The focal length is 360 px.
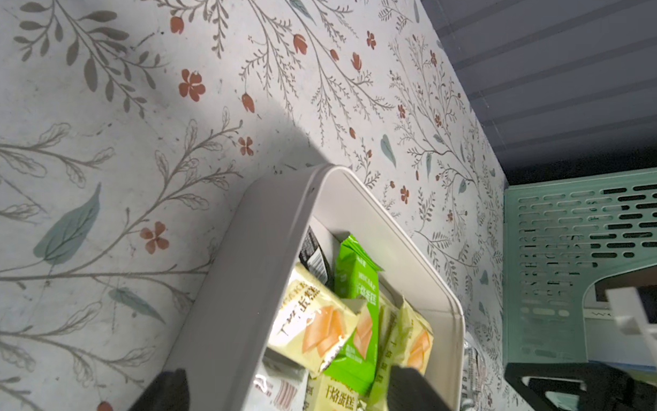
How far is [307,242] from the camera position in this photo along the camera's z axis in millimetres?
216

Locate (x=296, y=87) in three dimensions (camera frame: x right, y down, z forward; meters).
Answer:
(-0.024, -0.080, 0.253)

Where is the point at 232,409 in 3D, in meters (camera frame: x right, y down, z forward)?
(-0.035, 0.067, 0.128)

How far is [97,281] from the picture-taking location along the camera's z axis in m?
0.142

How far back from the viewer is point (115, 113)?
152 millimetres

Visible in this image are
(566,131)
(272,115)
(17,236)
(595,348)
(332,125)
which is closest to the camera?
(17,236)

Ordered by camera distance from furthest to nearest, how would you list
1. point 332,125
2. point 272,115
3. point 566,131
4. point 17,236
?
point 566,131
point 332,125
point 272,115
point 17,236

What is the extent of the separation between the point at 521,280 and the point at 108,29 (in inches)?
22.51

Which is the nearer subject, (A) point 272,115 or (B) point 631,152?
(A) point 272,115

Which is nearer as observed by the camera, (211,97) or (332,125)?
(211,97)

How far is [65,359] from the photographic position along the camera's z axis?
0.131 meters

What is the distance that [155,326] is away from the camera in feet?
0.526

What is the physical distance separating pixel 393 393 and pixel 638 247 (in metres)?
0.532

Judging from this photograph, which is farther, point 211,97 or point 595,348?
point 595,348

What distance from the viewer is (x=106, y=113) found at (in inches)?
5.87

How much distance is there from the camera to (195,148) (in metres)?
0.184

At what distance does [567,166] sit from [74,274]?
0.690 m

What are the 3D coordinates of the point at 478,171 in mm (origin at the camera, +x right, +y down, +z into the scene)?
(208, -47, 541)

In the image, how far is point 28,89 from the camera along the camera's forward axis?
0.126 metres

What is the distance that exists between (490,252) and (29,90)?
0.539 meters

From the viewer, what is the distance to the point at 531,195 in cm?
59.4

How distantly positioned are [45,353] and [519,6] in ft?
1.802

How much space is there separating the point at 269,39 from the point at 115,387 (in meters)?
0.205
